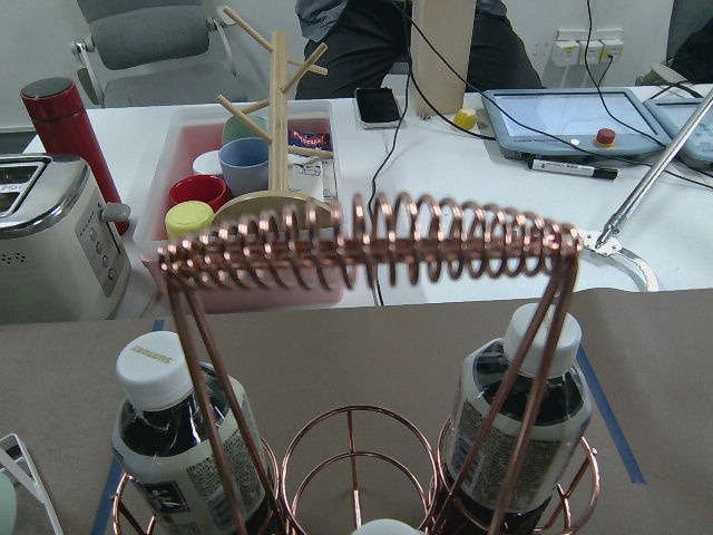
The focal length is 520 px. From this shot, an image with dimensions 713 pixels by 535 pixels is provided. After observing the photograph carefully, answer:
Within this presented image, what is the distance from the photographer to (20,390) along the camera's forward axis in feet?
1.50

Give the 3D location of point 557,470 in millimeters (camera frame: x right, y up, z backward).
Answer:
(96, -96, -249)

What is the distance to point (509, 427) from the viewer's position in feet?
0.76

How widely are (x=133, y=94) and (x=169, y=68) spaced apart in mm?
285

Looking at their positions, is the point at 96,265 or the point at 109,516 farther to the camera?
the point at 96,265

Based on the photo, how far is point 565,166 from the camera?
2.874ft

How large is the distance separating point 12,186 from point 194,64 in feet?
5.67

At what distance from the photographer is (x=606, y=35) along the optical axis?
2.31m

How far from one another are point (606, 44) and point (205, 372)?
8.483 feet

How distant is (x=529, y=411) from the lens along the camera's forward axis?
151mm

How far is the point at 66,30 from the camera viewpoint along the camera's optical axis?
2082 mm

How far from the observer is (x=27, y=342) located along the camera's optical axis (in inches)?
19.59

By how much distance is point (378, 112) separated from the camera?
103.0 cm

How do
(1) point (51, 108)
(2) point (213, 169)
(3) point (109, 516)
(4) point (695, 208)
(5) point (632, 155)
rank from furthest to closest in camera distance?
1. (5) point (632, 155)
2. (4) point (695, 208)
3. (2) point (213, 169)
4. (1) point (51, 108)
5. (3) point (109, 516)

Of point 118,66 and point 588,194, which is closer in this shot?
point 588,194

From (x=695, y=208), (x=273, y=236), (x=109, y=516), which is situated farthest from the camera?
(x=695, y=208)

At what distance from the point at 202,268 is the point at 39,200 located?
517 millimetres

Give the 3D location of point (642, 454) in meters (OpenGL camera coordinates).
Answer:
(0.225, -0.145, -0.408)

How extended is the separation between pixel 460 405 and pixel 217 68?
2058 millimetres

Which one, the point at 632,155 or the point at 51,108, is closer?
the point at 51,108

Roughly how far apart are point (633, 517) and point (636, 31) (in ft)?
8.34

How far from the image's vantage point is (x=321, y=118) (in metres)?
0.79

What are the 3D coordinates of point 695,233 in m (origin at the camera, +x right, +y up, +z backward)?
(0.502, 0.055, -0.765)
